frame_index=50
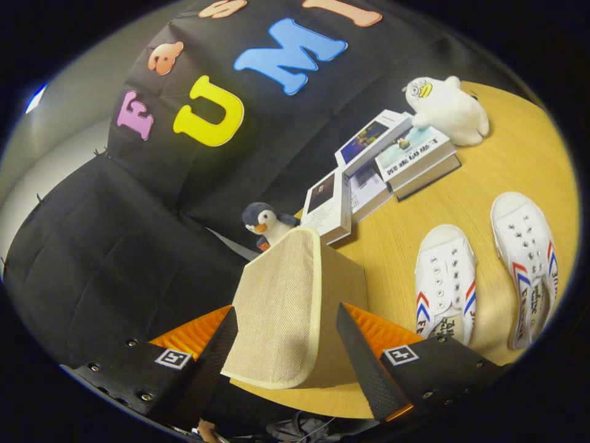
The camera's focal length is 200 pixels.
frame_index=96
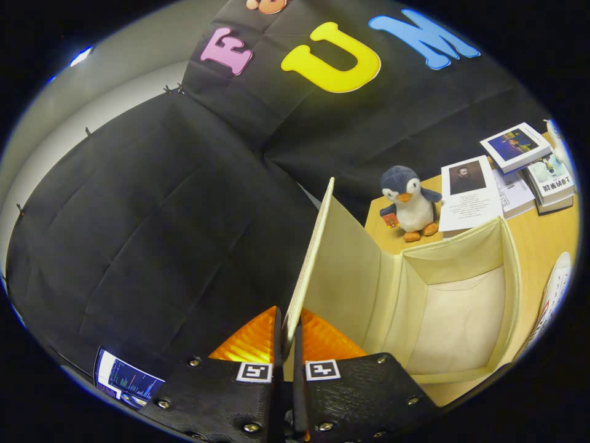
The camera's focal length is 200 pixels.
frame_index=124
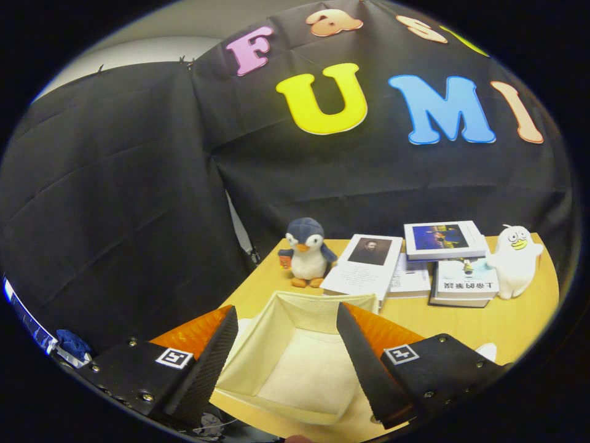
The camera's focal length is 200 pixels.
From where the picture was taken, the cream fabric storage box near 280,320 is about 36cm away.
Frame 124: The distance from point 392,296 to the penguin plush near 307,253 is 27cm.
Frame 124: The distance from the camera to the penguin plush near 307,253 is 54cm.
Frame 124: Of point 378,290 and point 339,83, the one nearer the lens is point 378,290.
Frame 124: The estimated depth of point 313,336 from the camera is 38cm.
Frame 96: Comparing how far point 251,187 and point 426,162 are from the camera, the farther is point 251,187.
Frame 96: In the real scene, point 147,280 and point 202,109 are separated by 92cm, point to point.
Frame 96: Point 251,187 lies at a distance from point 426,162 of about 75cm.
